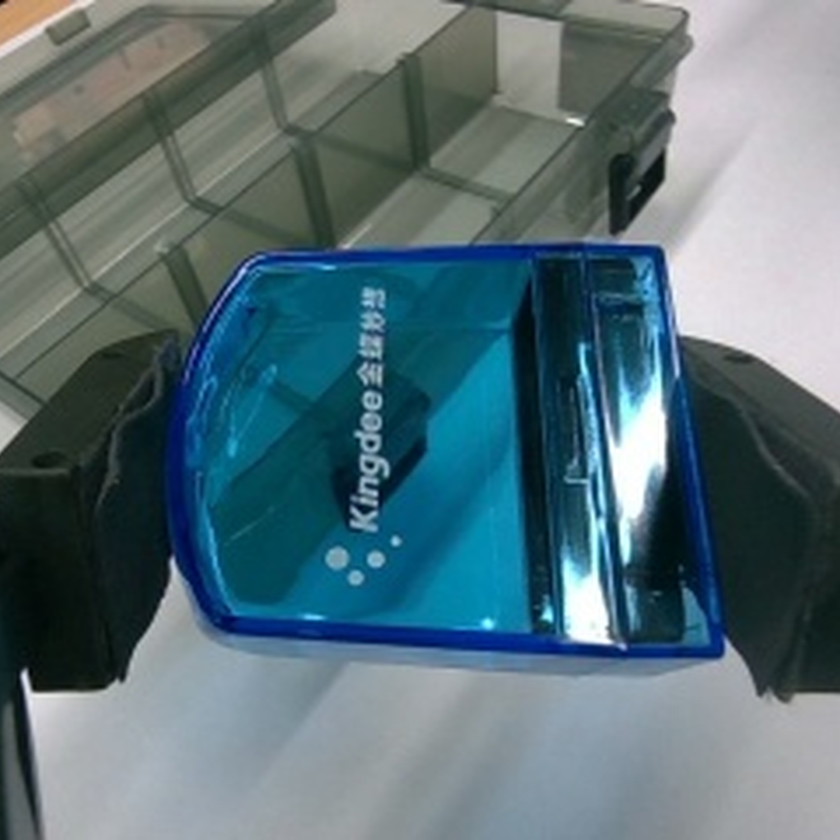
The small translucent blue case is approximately 2.4in in width.
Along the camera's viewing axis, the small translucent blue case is 3.4in out.
